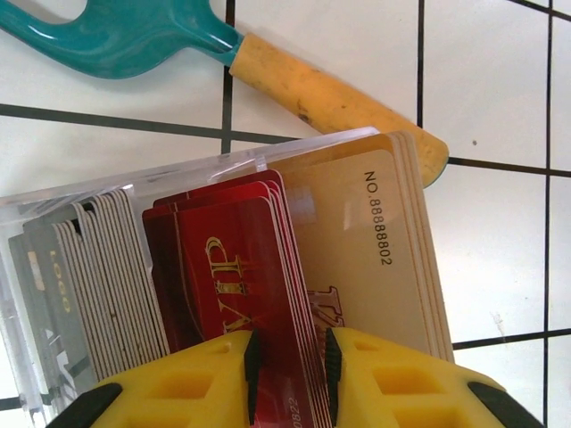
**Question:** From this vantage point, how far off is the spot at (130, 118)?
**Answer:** 0.132 m.

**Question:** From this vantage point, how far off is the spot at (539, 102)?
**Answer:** 0.214 m.

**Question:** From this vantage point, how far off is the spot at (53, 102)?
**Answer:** 0.123 m.

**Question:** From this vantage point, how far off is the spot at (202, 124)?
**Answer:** 0.142 m.

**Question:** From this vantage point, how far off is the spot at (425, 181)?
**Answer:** 0.154 m.

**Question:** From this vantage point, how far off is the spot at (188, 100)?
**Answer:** 0.140 m.

